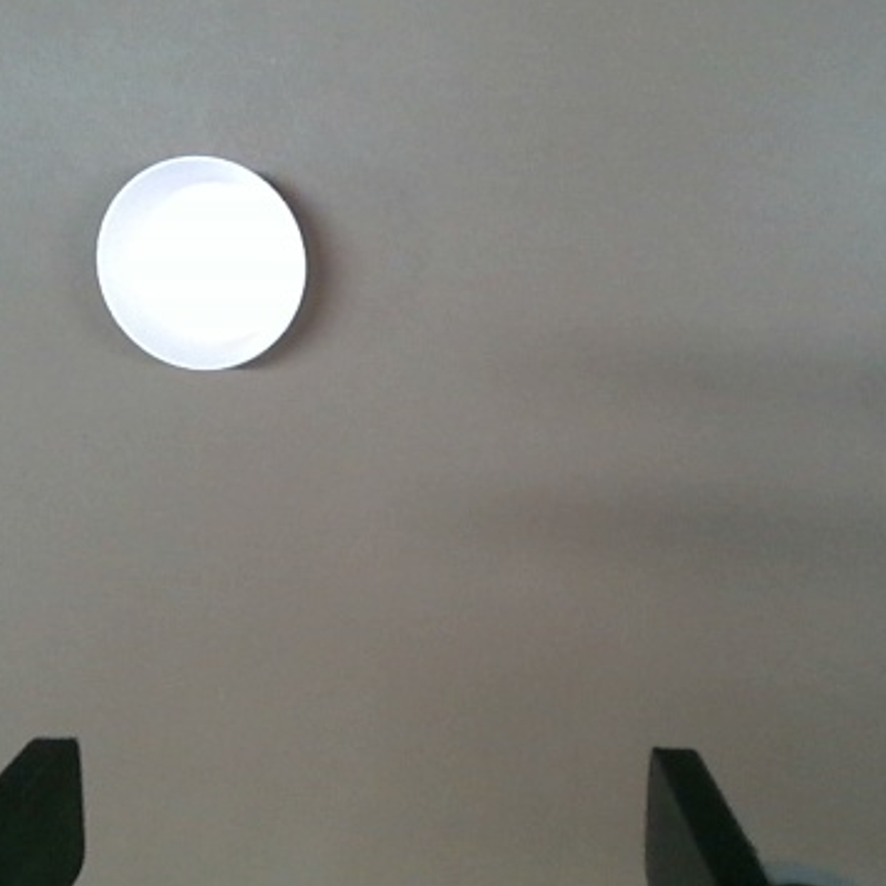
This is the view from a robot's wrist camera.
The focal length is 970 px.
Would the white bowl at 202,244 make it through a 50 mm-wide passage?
nope
